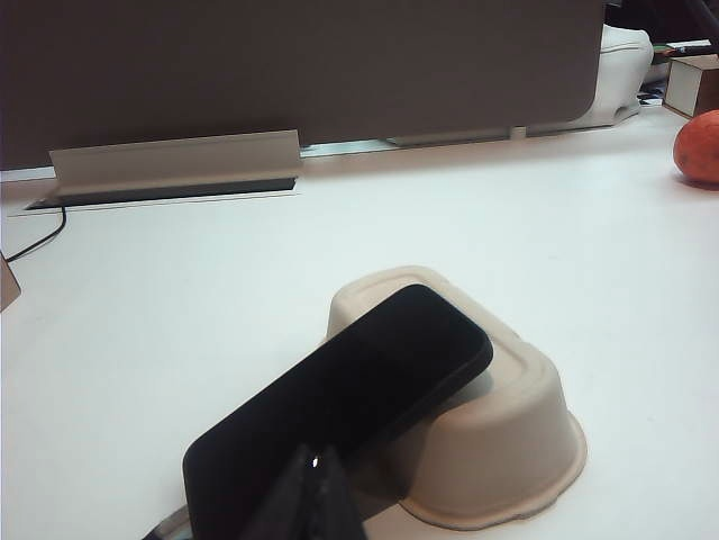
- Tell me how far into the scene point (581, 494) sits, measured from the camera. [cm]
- 25.9 centimeters.
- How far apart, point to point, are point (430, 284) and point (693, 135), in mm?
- 421 millimeters.
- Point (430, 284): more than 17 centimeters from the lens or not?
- Yes.
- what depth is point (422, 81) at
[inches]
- 29.0 inches.
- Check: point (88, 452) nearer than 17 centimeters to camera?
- No.
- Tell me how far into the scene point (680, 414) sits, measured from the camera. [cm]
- 29.8 centimeters.
